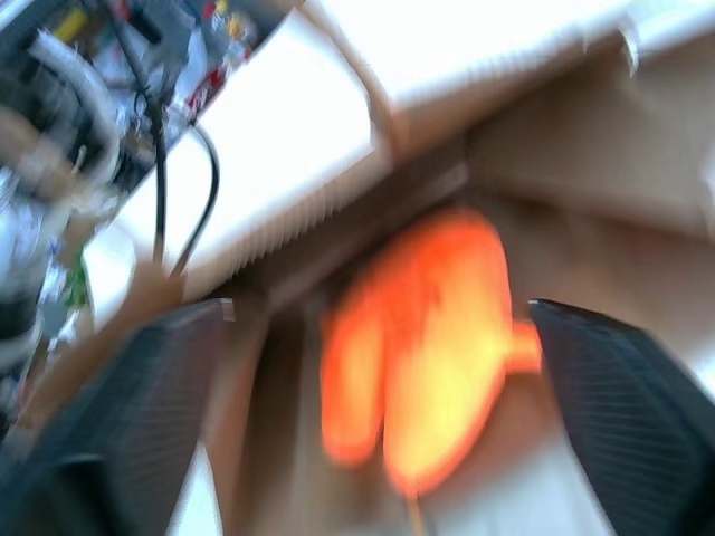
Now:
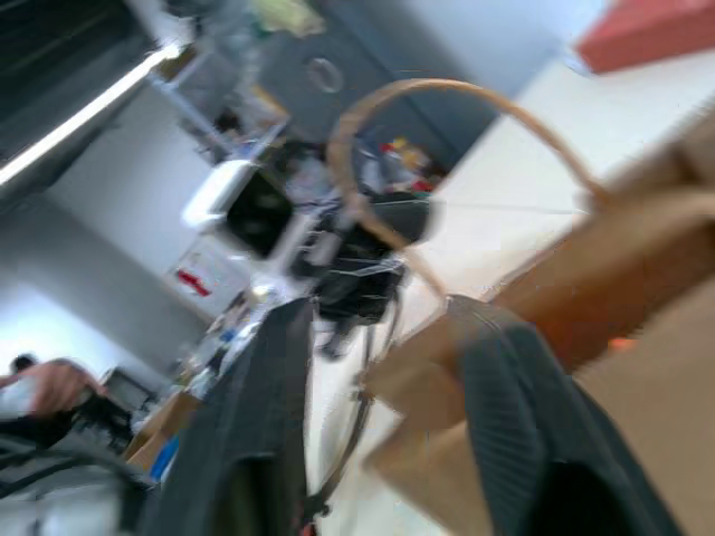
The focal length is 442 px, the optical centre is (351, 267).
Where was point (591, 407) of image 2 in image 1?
on the gripper
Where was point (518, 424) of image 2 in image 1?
on the gripper
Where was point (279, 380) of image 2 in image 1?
on the gripper
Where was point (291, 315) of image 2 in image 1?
on the gripper
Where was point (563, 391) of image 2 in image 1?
on the gripper
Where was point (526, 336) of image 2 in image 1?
on the gripper
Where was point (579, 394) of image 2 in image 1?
on the gripper
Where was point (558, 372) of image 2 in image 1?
on the gripper
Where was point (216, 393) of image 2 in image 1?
on the gripper
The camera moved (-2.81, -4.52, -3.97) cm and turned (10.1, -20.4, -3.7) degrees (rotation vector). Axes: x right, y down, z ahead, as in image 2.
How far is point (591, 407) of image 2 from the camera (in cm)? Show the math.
Same point in image 1: it moves with the camera, so can't triangulate
Estimated depth ≈ 6.5 cm
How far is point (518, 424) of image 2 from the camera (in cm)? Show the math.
Same point in image 1: it moves with the camera, so can't triangulate
Estimated depth ≈ 6.4 cm
